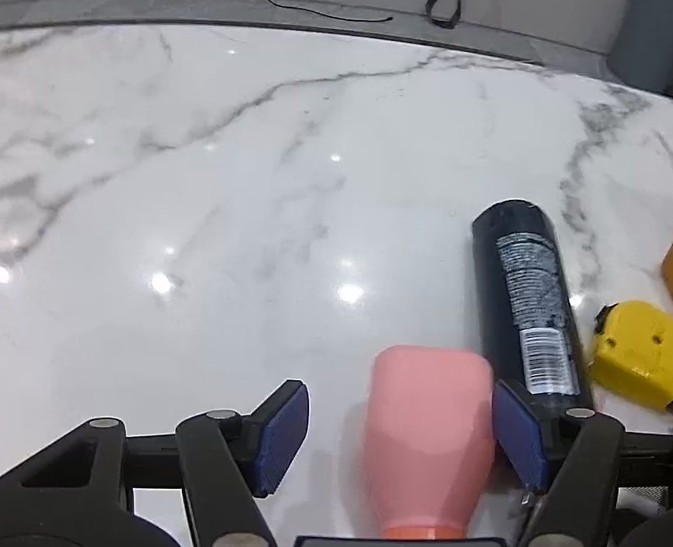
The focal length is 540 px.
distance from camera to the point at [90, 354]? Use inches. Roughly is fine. about 8 inches
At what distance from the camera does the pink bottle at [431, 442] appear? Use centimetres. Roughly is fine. about 15 centimetres
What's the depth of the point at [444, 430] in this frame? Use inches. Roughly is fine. about 6 inches
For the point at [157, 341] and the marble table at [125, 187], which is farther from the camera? the marble table at [125, 187]
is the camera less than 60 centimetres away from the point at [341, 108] yes
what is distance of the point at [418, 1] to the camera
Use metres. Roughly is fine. about 1.47 metres
